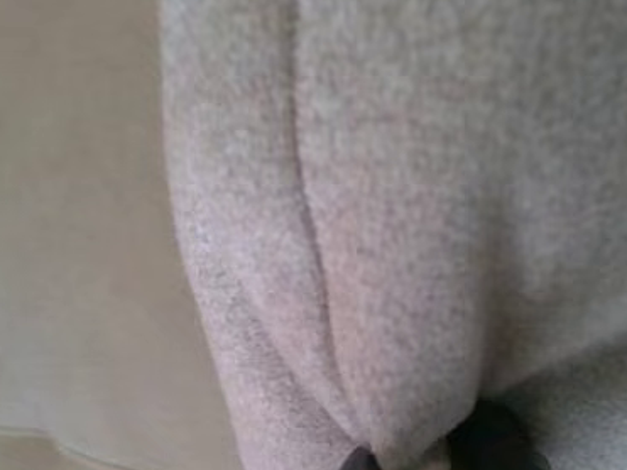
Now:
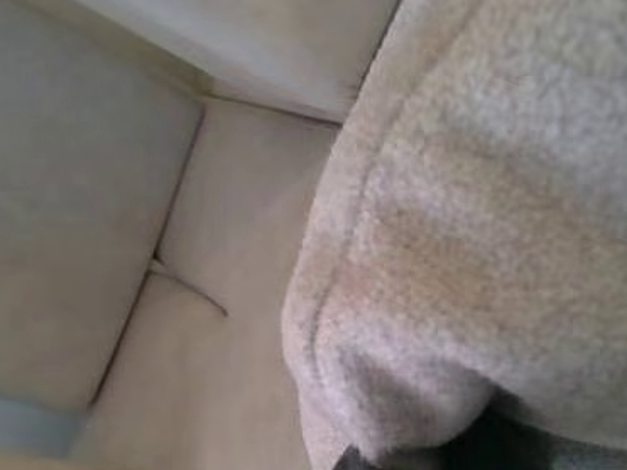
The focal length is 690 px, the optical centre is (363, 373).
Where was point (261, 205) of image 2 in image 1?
out of view
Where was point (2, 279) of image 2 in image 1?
out of view
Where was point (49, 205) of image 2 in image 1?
out of view
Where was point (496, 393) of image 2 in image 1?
moved
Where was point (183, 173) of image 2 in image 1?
out of view
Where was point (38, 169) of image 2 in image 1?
out of view
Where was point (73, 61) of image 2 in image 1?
out of view
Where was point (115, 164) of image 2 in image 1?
out of view
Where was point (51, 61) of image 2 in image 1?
out of view
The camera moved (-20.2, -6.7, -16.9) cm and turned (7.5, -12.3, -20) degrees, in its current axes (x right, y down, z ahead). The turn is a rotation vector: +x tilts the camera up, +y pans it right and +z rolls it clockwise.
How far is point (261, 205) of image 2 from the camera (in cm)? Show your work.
Match in image 1: out of view, so can't triangulate
Estimated depth ≈ 89.0 cm
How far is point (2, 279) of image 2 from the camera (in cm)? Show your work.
Match in image 1: out of view, so can't triangulate
Estimated depth ≈ 98.0 cm
